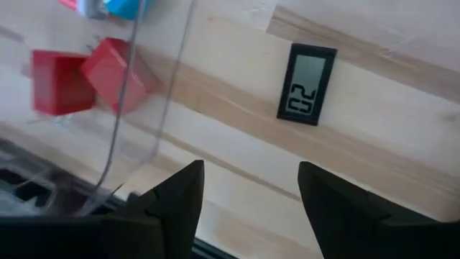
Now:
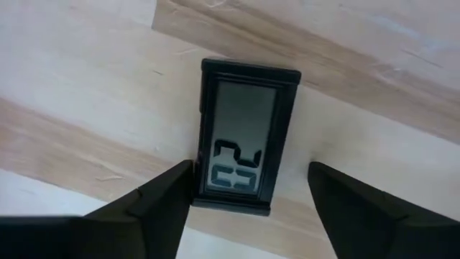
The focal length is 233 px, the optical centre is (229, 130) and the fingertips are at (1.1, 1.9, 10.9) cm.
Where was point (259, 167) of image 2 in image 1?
[313, 99]
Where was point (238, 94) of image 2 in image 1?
[307, 61]
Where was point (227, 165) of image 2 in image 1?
[297, 97]
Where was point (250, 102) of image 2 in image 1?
[312, 65]
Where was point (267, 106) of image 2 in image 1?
[320, 67]
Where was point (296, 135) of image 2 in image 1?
[336, 87]
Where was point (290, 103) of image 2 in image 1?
[331, 65]
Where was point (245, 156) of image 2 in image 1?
[307, 93]
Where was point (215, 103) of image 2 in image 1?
[294, 65]
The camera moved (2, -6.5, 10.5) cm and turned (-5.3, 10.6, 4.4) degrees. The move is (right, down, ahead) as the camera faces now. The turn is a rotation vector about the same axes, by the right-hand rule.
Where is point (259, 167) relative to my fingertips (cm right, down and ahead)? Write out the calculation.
Match in image 1: (313, 99)
Lens distortion: small
Without the rotation = (313, 99) rotated by (5.3, -10.6, -4.4) degrees = (265, 74)
Shift in y = 74 - 167 = -93 px
Pixels from centre = 74 - 130 = -56 px
Depth = (focal length × move down - pixels from centre × move ahead) / shift = (233 × (-6.5) - (-56) × 10.5) / (-93) = (-1514.5 - (-588)) / (-93) = -926.5 / (-93) = 10.0 cm
Right of the camera = (x - centre x) × depth / focal length = (259 - 229) × 10.0 / 233 = 1.3 cm
Down from the camera = (y - centre y) × depth / focal length = (167 - 130) × 10.0 / 233 = 1.6 cm
From the fingertips = (right, down, depth) - fingertips = (1.3, 1.6, 10.0) - (1.1, 1.9, 10.9) = (0.2, -0.3, -0.9) cm
Between the fingers? yes
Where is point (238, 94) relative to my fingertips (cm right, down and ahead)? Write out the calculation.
Match in image 1: (307, 61)
Lens distortion: small
Without the rotation = (307, 61) rotated by (5.3, -10.6, -4.4) degrees = (257, 36)
Shift in y = 36 - 94 = -58 px
Pixels from centre = 36 - 130 = -94 px
Depth = (focal length × move down - pixels from centre × move ahead) / shift = (233 × (-6.5) - (-94) × 10.5) / (-58) = (-1514.5 - (-987)) / (-58) = -527.5 / (-58) = 9.1 cm
Right of the camera = (x - centre x) × depth / focal length = (238 - 229) × 9.1 / 233 = 0.4 cm
Down from the camera = (y - centre y) × depth / focal length = (94 - 130) × 9.1 / 233 = -1.4 cm
From the fingertips = (right, down, depth) - fingertips = (0.4, -1.4, 9.1) - (1.1, 1.9, 10.9) = (-0.7, -3.3, -1.8) cm
Between the fingers? no
